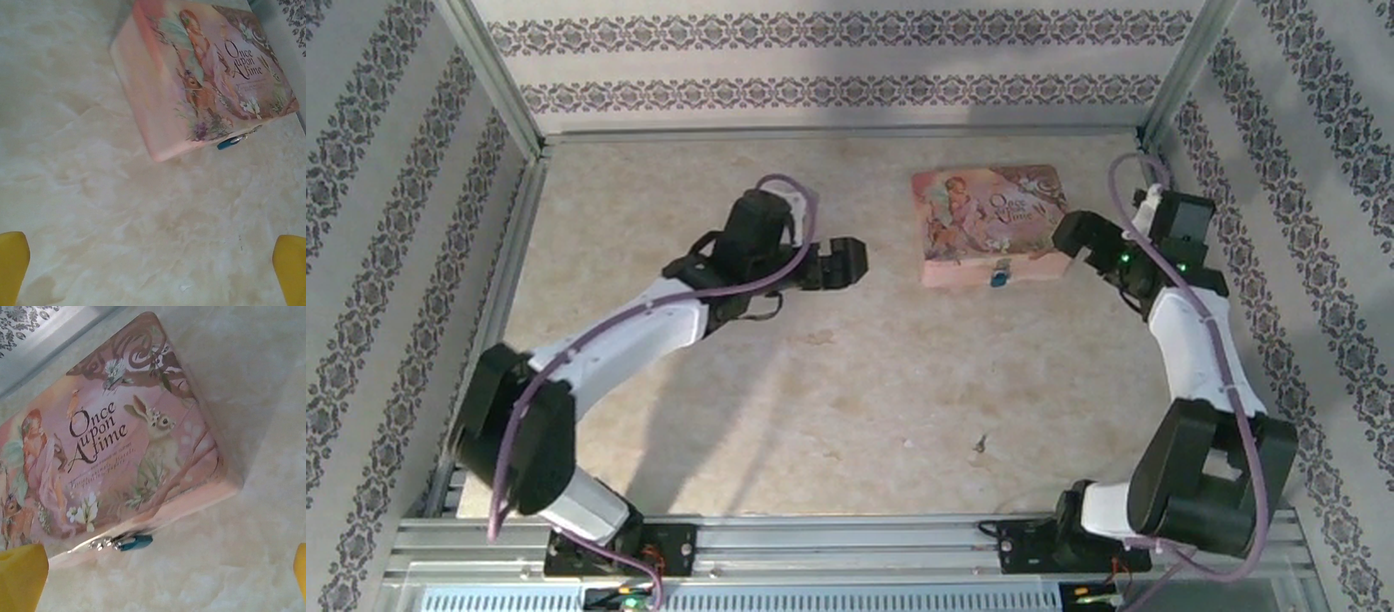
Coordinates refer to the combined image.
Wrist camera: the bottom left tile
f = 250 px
the pink box @ column 112, row 447 camera depth: 217 millimeters
the spot at pixel column 140, row 590 depth: 263 millimeters
the spot at pixel column 196, row 319 camera depth: 314 millimeters
camera-to-spot at pixel column 21, row 360 distance: 481 millimeters
measured depth of the spot at pixel column 2, row 441: 305 millimeters
depth at the spot at pixel column 207, row 359: 291 millimeters
depth of the spot at pixel column 97, row 353: 256 millimeters
